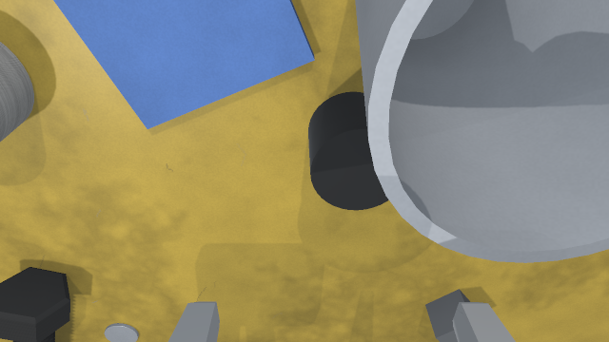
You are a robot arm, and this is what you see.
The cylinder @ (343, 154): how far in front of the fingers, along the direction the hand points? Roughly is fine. 55 millimeters
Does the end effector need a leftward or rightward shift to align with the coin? left
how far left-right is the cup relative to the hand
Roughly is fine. right 40 millimeters
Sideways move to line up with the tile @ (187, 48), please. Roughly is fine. left 50 millimeters
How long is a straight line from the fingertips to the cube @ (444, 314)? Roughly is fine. 147 millimeters
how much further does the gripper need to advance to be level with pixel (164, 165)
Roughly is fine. 86 millimeters
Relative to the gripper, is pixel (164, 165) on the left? yes
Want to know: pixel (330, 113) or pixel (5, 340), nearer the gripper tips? pixel (330, 113)
